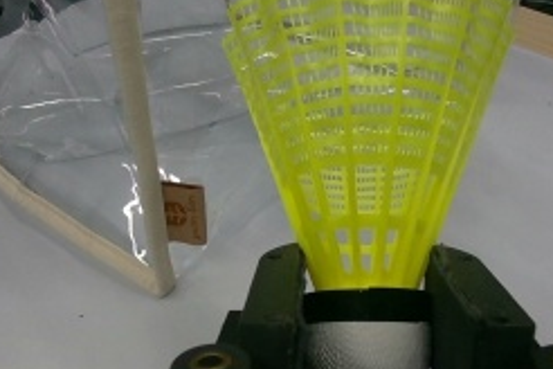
In camera coordinates, the yellow plastic shuttlecock has a depth of 75 mm.
A gripper closing on the small brown tag needs an opening of about 18 mm.
